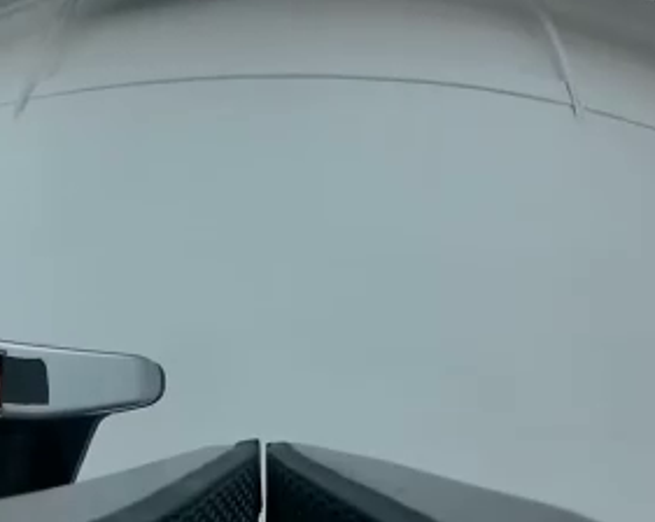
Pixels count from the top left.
farther object (the point at column 371, row 390 | the point at column 96, row 31): the point at column 96, row 31
larger camera distance the point at column 189, row 320 or the point at column 182, row 71: the point at column 182, row 71
the point at column 175, row 376 depth from viewpoint: 0.878 metres
real distance the point at column 96, row 31 to the point at column 532, row 75: 2.128 metres
the point at column 423, row 131 depth: 1.179 metres
the point at column 532, row 75 range from camera: 1.300 metres
the point at column 175, row 376 → the point at column 189, row 320 length: 0.163 metres
